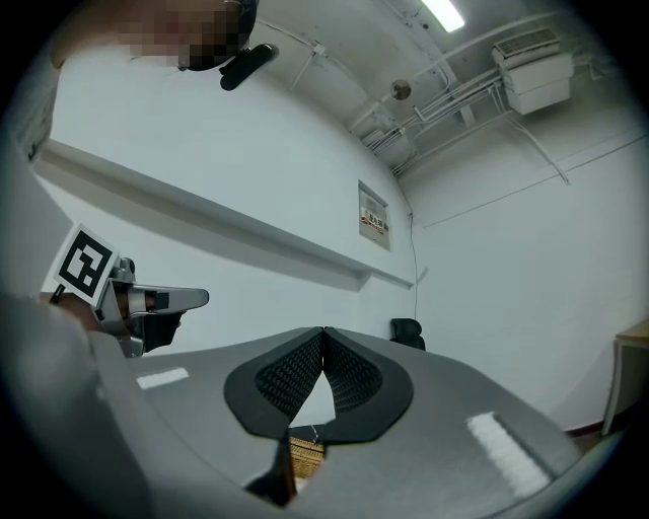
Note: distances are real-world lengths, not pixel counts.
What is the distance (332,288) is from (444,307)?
1052mm

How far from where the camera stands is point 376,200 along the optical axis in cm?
136.9

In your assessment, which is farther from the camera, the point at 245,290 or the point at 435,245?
the point at 435,245

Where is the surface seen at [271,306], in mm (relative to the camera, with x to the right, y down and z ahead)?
(-260, 258, 685)

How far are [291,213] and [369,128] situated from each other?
1.551 metres

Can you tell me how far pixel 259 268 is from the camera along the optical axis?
69.9 centimetres

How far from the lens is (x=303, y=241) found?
737 mm

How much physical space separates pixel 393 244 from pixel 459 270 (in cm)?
65.8

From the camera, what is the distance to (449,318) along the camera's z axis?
3.385 ft

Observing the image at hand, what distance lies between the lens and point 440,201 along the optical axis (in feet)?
4.562

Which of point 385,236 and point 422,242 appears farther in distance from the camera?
point 422,242

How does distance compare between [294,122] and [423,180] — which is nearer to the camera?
[294,122]

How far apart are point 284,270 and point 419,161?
6.884 ft

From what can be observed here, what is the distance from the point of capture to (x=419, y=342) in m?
1.009

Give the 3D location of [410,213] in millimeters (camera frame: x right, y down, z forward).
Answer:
(1018, -477, 1673)

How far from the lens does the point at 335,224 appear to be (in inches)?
34.09

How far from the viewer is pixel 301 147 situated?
874 millimetres
